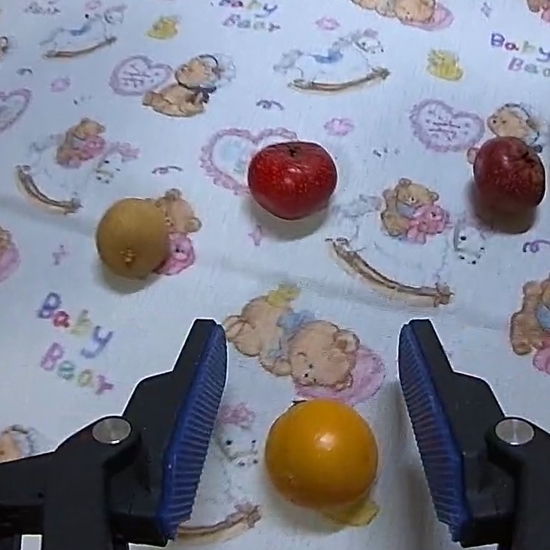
The estimated width of the bright red fruit at (292, 177) is 2.8 cm.
Judging by eye, the bright red fruit at (292, 177) is 15.5 cm from the camera.
Along the camera's viewing axis, the brown round fruit at (133, 230) is 14.8 cm out.
